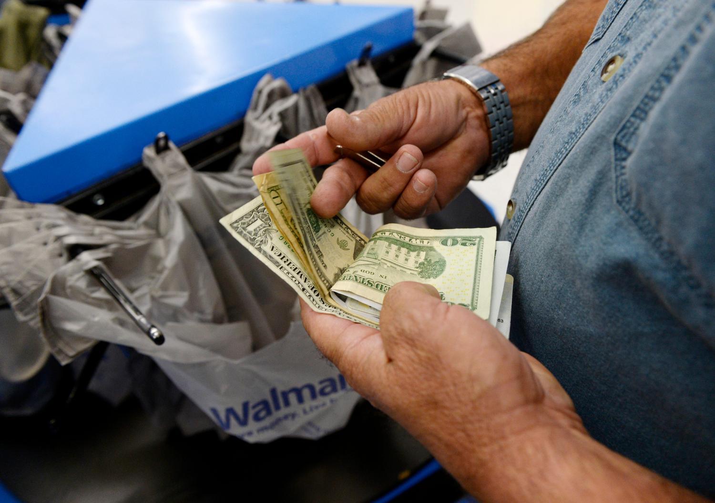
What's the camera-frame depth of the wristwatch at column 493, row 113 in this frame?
297 millimeters
